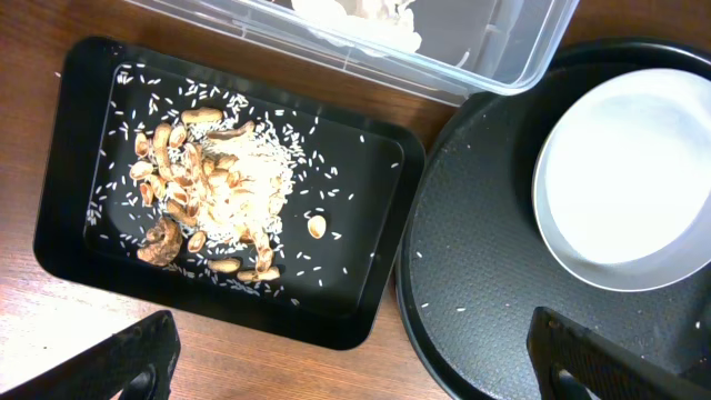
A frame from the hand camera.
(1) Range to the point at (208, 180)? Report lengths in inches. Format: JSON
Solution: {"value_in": 11.8}
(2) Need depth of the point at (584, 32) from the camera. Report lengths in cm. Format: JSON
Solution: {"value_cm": 30.2}
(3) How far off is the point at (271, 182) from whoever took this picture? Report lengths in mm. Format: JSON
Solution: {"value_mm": 308}
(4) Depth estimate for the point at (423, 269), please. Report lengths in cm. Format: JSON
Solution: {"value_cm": 32.6}
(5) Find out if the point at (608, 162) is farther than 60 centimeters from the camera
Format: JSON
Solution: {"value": false}
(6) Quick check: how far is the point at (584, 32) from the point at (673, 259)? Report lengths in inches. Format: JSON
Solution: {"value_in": 8.6}
